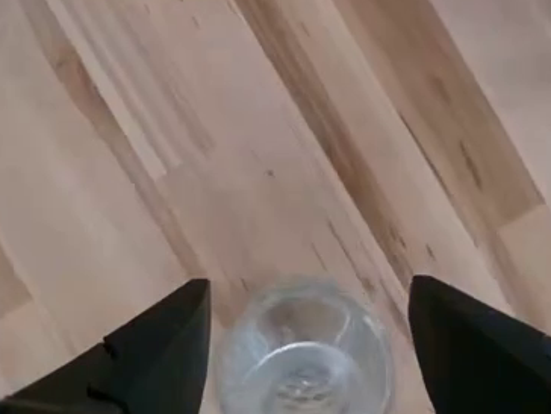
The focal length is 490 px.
How far is the spot at x=47, y=341 located from the spot at x=367, y=176? [cm] Format: JSON
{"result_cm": 20.1}
Could you estimate how far the spot at x=367, y=176 is from the camera? [cm] Format: JSON
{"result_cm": 26.5}
Is the spot at x=47, y=341 less than 40 cm out from the lens? Format: JSON
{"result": true}
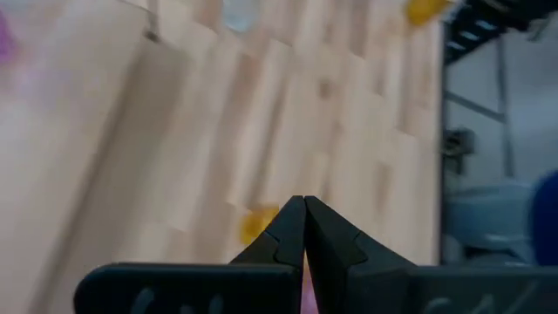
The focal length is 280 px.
How far is the spot at x=184, y=211 located from the spot at x=65, y=201? [cm] Format: JSON
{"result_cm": 12.3}
Could you estimate how far the spot at x=184, y=211 is from the camera? [cm] Format: JSON
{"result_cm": 35.5}
Is the spot at x=65, y=201 less than 20 cm out from the lens? Format: JSON
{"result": false}
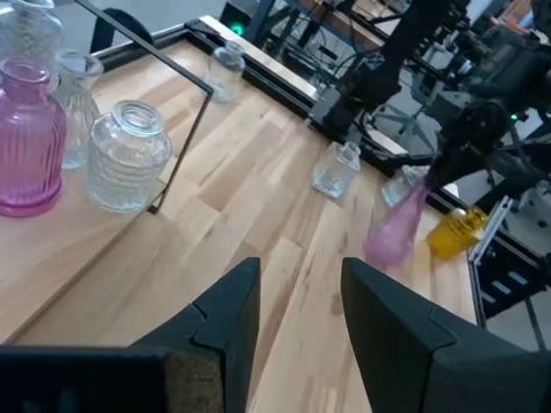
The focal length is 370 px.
How far is the spot at x=248, y=304 located from the spot at x=300, y=166? [cm] Format: JSON
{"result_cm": 60.0}
Could you estimate how far the spot at x=294, y=37 is from the camera? [cm] Format: JSON
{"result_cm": 266.6}
Is the spot at x=282, y=232 less than 87 cm out from the lens? Format: JSON
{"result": true}
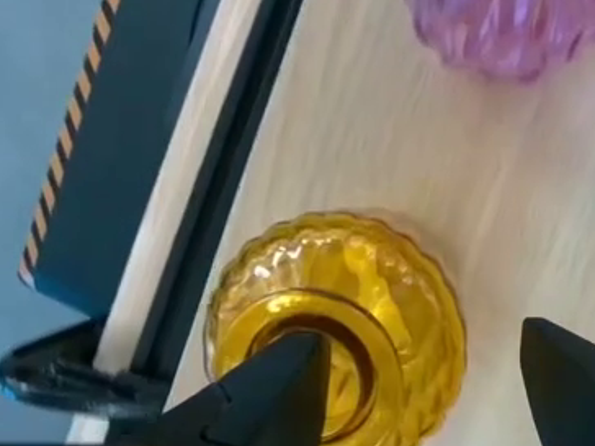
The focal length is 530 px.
How far is the spot at x=347, y=280 located from the spot at x=48, y=423? [cm] Format: JSON
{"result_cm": 146.1}
Could you estimate how far the spot at x=67, y=177 is from the camera? [cm] Format: JSON
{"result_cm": 125.4}
Is the spot at x=594, y=250 less than 37 cm out from the lens? Format: JSON
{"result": true}
